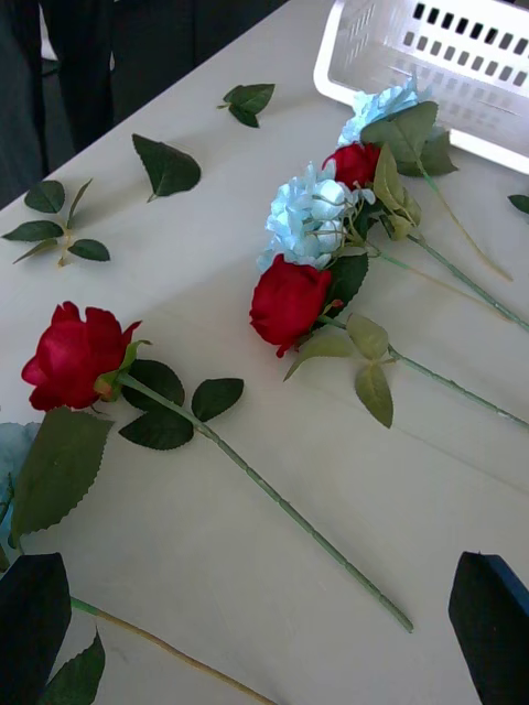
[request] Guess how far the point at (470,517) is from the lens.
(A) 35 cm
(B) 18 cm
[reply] (A) 35 cm
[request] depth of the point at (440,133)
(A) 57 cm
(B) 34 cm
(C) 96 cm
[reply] (A) 57 cm
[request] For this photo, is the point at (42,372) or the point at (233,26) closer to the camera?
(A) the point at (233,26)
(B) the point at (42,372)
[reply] (B) the point at (42,372)
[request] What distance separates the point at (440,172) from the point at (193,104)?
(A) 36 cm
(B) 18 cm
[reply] (A) 36 cm
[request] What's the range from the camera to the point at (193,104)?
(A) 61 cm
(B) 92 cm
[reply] (A) 61 cm
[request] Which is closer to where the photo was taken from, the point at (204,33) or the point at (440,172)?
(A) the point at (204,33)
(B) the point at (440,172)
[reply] (B) the point at (440,172)
